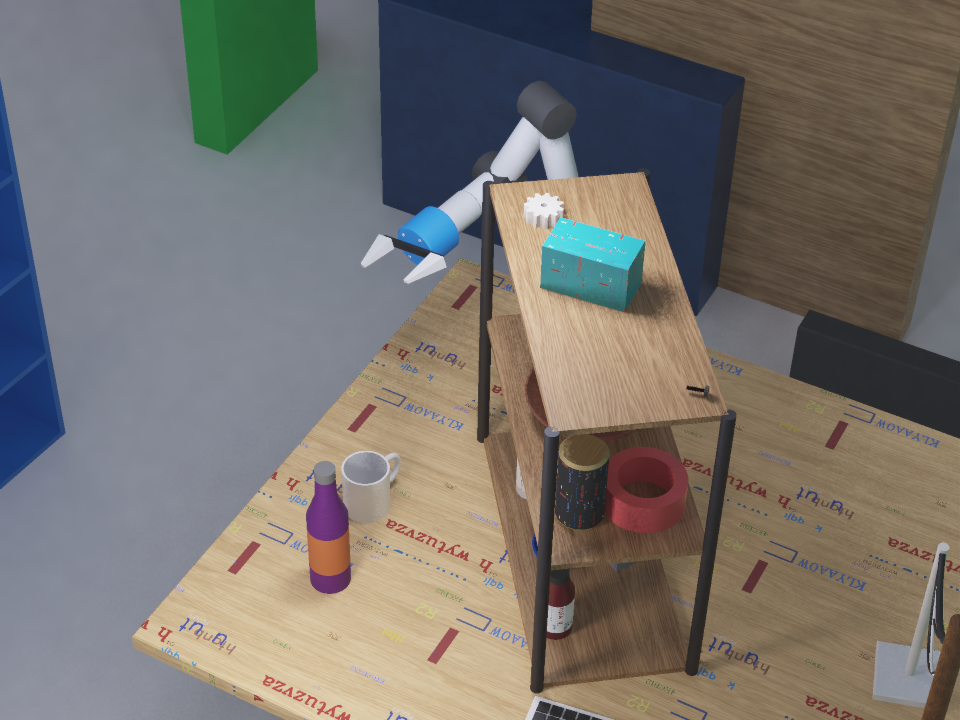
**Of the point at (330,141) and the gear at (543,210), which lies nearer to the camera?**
gear at (543,210)

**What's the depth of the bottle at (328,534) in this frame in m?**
2.70

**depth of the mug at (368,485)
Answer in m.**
2.84

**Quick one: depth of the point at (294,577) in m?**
2.81

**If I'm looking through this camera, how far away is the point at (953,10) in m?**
3.86

